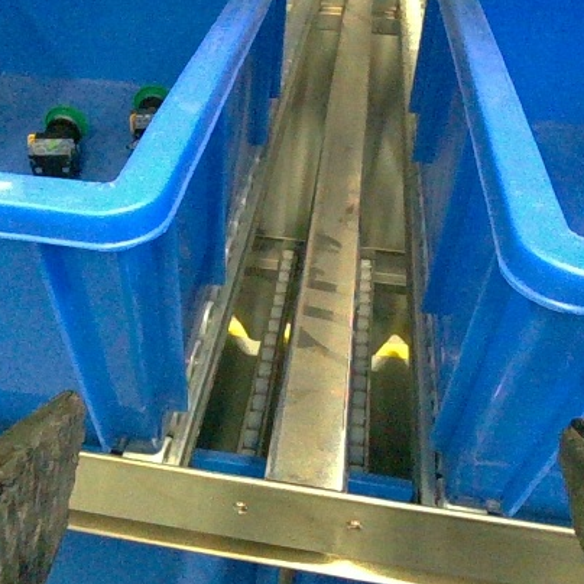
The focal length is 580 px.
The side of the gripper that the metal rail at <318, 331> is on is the right.
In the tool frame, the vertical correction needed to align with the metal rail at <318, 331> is 0.121 m down.
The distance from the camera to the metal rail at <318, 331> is 0.343 m.
